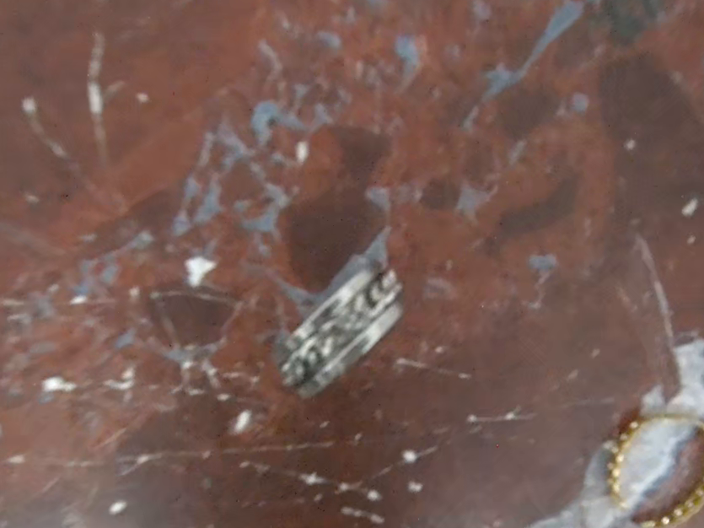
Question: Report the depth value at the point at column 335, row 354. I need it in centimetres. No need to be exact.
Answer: 8

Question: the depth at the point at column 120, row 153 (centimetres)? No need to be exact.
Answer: 9

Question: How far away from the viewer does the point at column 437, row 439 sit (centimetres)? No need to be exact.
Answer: 10

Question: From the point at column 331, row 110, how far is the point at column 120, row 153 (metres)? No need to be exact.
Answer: 0.03

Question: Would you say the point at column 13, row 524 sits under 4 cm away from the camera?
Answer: No.

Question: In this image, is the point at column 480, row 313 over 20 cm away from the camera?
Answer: No.

